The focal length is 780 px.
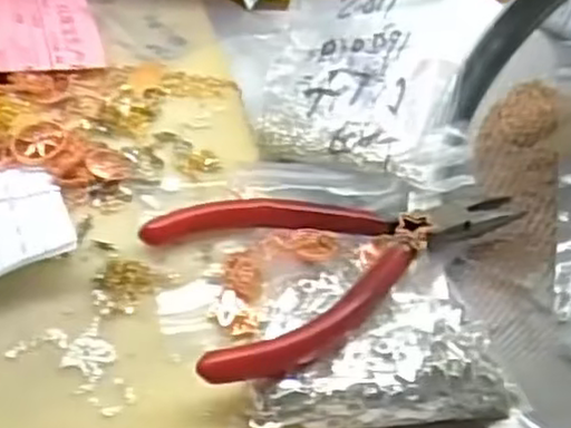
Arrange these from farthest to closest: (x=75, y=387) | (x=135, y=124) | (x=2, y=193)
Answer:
(x=135, y=124) → (x=2, y=193) → (x=75, y=387)

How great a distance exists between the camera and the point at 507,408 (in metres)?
0.22

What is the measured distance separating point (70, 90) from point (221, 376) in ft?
0.52

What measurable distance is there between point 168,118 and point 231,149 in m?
0.03

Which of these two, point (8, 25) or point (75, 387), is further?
point (8, 25)

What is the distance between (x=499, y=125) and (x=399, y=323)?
11.7 cm

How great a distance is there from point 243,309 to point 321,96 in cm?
9.8

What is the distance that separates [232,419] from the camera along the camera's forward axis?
0.700ft

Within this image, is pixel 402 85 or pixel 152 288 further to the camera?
pixel 402 85

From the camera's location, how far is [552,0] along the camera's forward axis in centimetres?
26.5

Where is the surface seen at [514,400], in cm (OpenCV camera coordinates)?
(6.6, 5.4, 22.3)

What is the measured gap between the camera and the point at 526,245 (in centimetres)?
27.5

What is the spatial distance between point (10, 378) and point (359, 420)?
100 mm

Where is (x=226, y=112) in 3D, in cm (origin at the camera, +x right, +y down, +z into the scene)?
(-2.4, -4.1, 31.6)

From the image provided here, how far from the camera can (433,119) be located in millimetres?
278

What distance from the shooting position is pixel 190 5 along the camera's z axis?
37.7 centimetres

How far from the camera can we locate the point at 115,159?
0.28 meters

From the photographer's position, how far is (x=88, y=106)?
0.31 meters

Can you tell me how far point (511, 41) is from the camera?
272 mm

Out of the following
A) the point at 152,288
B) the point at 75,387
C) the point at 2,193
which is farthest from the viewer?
the point at 2,193

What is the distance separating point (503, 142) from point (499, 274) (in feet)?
0.20

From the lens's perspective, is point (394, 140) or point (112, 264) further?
point (394, 140)

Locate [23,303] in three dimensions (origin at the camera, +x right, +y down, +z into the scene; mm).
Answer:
(-80, 28, 242)
